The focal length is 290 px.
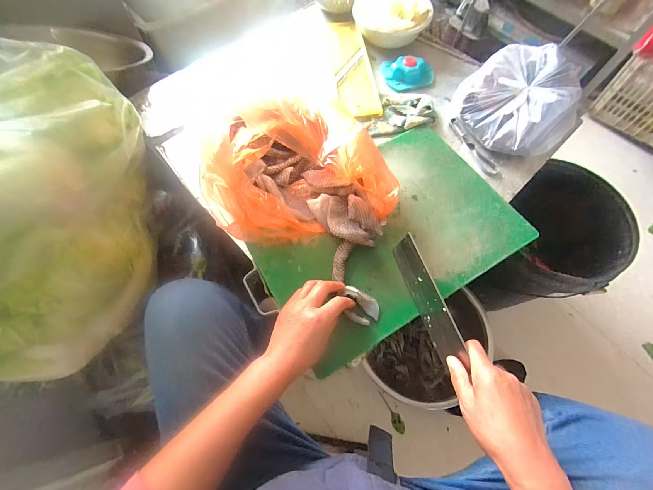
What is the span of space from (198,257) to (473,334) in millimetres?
720

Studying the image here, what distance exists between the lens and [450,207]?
1.797 ft

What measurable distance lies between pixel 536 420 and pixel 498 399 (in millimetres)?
46

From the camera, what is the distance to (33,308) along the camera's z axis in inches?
15.37

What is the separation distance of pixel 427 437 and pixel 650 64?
4.622 ft

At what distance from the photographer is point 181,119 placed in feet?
2.25

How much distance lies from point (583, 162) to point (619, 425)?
1.31 metres

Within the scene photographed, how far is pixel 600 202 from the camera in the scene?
0.65 metres

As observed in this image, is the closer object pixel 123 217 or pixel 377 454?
pixel 377 454

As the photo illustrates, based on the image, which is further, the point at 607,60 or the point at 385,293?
the point at 607,60

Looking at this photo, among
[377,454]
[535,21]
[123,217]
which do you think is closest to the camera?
[377,454]

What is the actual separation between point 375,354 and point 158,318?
1.985 ft

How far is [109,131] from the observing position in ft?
1.53

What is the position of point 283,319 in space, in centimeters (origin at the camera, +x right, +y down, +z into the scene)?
(-6.0, 10.4, 40.3)

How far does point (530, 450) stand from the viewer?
28.2cm

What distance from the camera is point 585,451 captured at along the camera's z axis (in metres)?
0.38

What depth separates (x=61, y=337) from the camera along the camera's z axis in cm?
42.6

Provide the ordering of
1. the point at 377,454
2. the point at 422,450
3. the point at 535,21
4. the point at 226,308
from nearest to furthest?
the point at 377,454 < the point at 226,308 < the point at 422,450 < the point at 535,21

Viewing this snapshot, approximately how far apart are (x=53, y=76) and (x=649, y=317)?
61.26 inches

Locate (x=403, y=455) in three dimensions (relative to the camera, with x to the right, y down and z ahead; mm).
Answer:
(197, 539, 736)

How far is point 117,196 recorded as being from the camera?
0.50 m

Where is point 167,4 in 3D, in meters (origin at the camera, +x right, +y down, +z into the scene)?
(-0.512, -0.774, 0.925)

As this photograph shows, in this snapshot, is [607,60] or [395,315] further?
[607,60]
